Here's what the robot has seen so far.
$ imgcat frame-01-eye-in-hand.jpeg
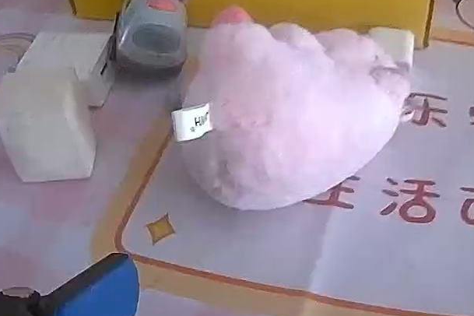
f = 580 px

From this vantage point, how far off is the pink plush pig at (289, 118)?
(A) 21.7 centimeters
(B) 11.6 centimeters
A
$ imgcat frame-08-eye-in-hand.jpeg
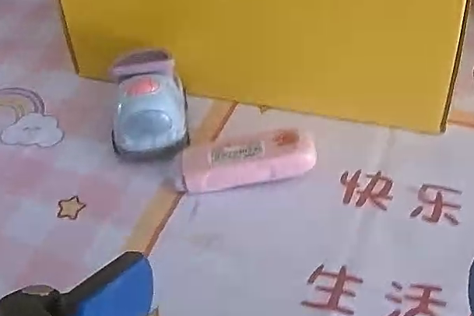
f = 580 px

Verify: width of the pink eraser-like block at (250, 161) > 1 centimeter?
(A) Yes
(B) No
A
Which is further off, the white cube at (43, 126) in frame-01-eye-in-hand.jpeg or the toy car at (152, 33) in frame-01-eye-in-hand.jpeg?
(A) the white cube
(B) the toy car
B
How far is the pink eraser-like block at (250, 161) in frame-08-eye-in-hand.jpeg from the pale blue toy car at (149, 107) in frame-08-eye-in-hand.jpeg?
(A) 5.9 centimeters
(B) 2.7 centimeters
A
